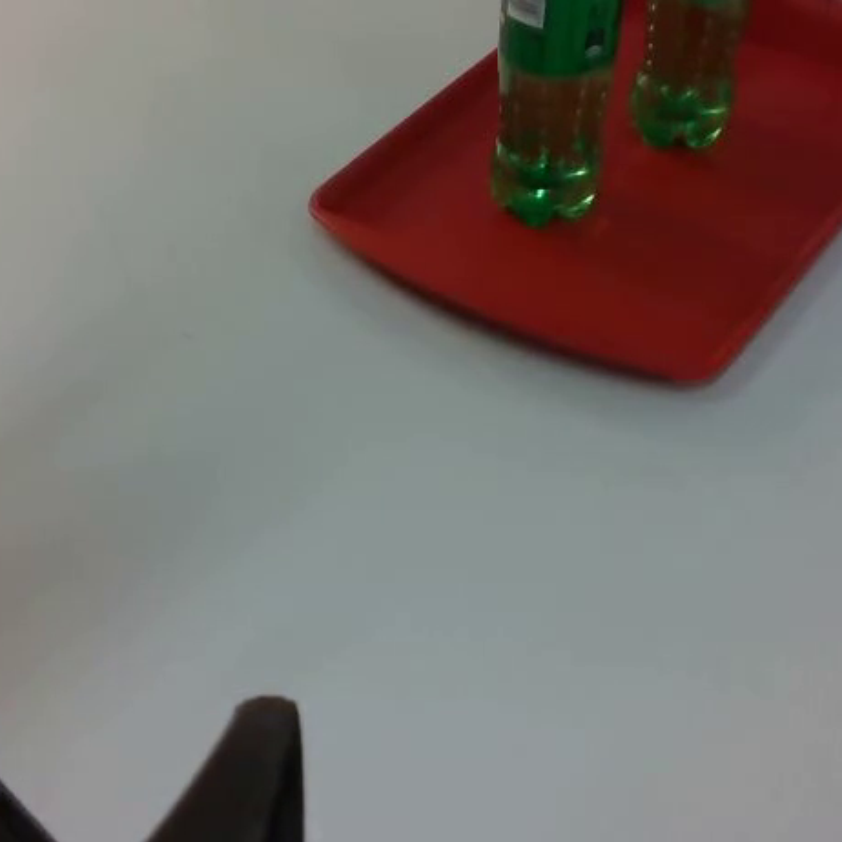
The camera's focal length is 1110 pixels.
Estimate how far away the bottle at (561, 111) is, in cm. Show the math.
Physical size ≈ 5.2 cm
Endpoints: (502, 108), (602, 114)
Size in pixels = sqrt((602 - 502)^2 + (114 - 108)^2) = 100 px
Depth = focal length * physical size / size in pixels = 1110 * 5.2 / 100 = 57.7 cm
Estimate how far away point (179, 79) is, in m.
0.774
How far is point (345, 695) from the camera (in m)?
0.443
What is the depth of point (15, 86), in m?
0.781
